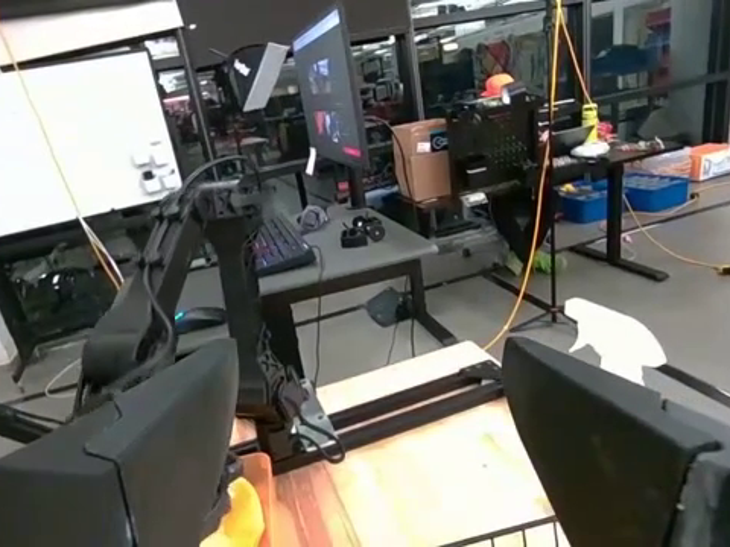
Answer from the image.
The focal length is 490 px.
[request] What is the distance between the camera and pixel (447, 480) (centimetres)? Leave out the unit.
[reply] 65.7
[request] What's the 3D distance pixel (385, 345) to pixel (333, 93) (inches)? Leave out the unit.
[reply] 71.7
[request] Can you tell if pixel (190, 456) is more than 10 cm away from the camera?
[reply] Nope
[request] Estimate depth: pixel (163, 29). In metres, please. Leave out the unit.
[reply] 3.260
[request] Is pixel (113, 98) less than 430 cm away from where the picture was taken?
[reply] Yep
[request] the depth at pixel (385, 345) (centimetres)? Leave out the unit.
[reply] 274.7
